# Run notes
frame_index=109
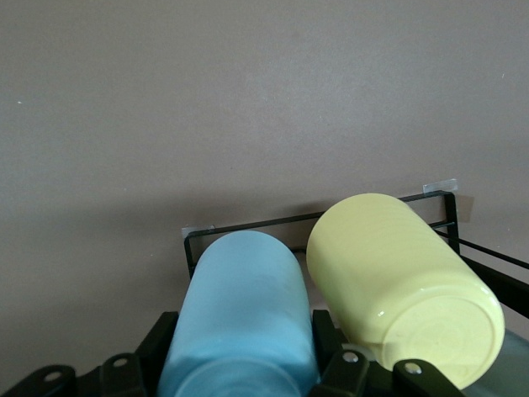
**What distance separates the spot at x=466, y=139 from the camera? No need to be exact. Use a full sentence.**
Relative to the camera, the spot at x=466, y=139 sits at a depth of 28 centimetres.

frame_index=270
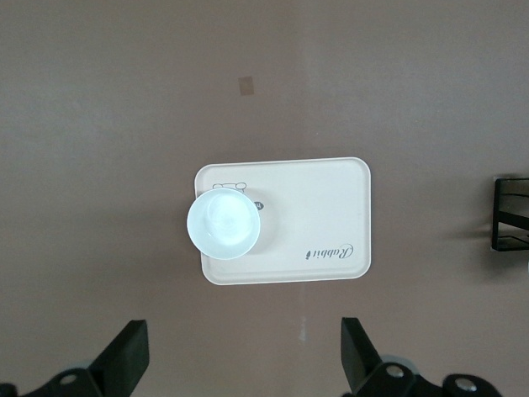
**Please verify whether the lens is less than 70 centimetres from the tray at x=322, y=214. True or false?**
true

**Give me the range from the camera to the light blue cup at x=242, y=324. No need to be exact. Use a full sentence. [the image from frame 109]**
The estimated depth of the light blue cup at x=242, y=324 from the camera is 11 centimetres.

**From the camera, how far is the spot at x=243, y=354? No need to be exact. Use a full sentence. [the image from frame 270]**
The z-distance from the camera to the spot at x=243, y=354 is 62 centimetres.

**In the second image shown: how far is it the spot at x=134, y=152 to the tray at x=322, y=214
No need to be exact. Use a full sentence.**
The straight-line distance between the spot at x=134, y=152 and the tray at x=322, y=214 is 35 centimetres.

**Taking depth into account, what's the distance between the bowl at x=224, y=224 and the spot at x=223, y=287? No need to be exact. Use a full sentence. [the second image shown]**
The spot at x=223, y=287 lies at a distance from the bowl at x=224, y=224 of about 12 centimetres.

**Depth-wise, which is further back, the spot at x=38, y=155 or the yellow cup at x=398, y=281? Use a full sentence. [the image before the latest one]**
Between the yellow cup at x=398, y=281 and the spot at x=38, y=155, the one that lies farther from the camera is the spot at x=38, y=155.

